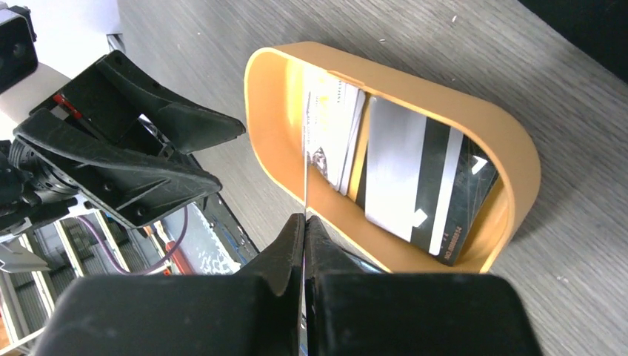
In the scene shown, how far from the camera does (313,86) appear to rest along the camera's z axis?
0.734 feet

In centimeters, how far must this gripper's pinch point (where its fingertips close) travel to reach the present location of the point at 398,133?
7.1

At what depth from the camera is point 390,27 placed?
0.18 meters

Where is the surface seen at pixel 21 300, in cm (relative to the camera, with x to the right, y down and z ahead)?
(-299.2, 121.9, 328.2)

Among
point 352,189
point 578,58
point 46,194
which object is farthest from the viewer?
point 46,194

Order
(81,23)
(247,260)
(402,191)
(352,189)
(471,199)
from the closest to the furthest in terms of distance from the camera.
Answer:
1. (471,199)
2. (402,191)
3. (352,189)
4. (247,260)
5. (81,23)

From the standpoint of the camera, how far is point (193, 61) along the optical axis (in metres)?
0.38

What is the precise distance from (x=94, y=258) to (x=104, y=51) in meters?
3.80

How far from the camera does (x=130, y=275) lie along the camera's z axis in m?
0.03

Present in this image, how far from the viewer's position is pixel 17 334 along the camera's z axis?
309.4 cm

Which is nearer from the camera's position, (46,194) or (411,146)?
(411,146)

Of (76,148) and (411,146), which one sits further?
(76,148)

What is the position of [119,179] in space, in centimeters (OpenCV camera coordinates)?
(-13.4, -0.2, 22.3)

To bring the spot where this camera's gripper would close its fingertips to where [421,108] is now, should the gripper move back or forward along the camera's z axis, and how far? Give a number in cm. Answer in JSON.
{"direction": "back", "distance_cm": 2.0}

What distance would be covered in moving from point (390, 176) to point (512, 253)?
0.08 metres

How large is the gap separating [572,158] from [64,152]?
10.40 inches

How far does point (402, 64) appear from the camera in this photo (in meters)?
0.18

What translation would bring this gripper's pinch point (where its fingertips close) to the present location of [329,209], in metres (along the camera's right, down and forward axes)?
(0.017, 0.001, 0.076)

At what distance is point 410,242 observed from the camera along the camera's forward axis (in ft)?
0.66

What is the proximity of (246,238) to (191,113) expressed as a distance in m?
0.26

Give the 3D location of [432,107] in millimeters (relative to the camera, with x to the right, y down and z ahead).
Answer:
(50, -30, 130)

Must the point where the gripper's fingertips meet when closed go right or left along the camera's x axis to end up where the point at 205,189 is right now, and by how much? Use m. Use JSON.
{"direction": "left", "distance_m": 0.070}

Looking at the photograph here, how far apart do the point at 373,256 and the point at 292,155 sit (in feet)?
0.37

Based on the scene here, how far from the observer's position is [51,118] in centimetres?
19.3

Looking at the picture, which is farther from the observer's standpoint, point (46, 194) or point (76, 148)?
point (46, 194)

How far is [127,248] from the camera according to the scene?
12.601 ft

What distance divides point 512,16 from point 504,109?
1.53 inches
